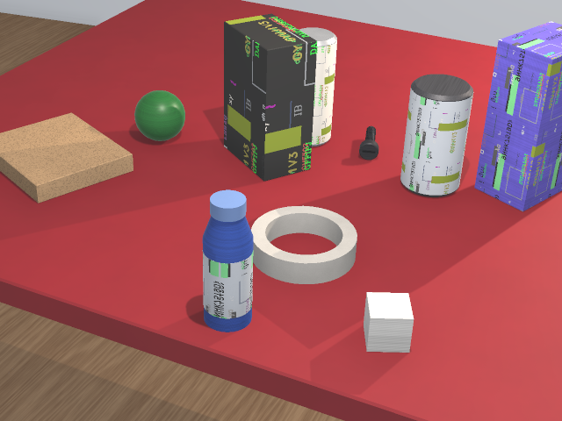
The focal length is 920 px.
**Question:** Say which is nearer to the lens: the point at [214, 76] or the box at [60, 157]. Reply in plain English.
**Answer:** Between the box at [60, 157] and the point at [214, 76], the nearer to the camera turns out to be the box at [60, 157].

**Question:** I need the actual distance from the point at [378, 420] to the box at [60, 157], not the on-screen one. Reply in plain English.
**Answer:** The direct distance between the point at [378, 420] and the box at [60, 157] works out to 48.6 cm.

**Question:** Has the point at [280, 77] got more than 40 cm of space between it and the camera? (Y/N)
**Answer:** Y

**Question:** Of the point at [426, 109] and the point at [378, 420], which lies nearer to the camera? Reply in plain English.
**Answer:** Of the point at [426, 109] and the point at [378, 420], the shallower in depth is the point at [378, 420].

